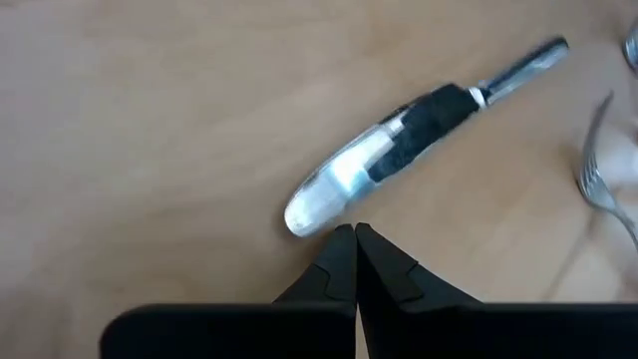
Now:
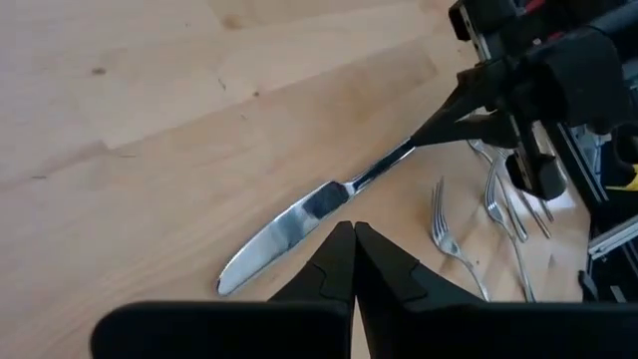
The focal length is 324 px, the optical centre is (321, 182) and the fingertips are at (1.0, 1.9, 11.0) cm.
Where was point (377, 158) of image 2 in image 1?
[514, 58]
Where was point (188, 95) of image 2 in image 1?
out of view
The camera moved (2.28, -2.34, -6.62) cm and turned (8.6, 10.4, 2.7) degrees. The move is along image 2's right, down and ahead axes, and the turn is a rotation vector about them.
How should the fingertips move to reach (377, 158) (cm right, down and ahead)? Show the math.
Same point in image 1: (514, 58)
Lens distortion: small
With the camera's turn undone = (514, 58) rotated by (-8.6, -10.4, -2.7) degrees = (431, 112)
Disparity in x = 431 - 377 = 54 px
Pixels from centre = 431 - 321 = 110 px
Depth = (focal length × move right - pixels from centre × move ahead) / disparity = (324 × 2.28 - 110 × (-6.62)) / 54 = (738.72 - (-728.2)) / 54 = 1466.92 / 54 = 27.2 cm
Right of the camera = (x - centre x) × depth / focal length = (377 - 321) × 27.2 / 324 = 4.7 cm
Down from the camera = (y - centre y) × depth / focal length = (158 - 182) × 27.2 / 324 = -2.0 cm
From the fingertips = (right, down, depth) - fingertips = (4.7, -2.0, 27.2) - (1.0, 1.9, 11.0) = (3.7, -3.9, 16.2) cm
Would the fingertips close on that exact spot? no
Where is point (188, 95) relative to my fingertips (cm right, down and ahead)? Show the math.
Same point in image 1: out of view, so can't triangulate
Depth ≈ 18.0 cm
Right of the camera = (x - centre x) × depth / focal length = (188 - 321) × 18.0 / 324 = -7.4 cm
Down from the camera = (y - centre y) × depth / focal length = (95 - 182) × 18.0 / 324 = -4.8 cm
From the fingertips = (right, down, depth) - fingertips = (-7.4, -4.8, 18.0) - (1.0, 1.9, 11.0) = (-8.4, -6.7, 7.0) cm
Would the fingertips close on that exact spot? no
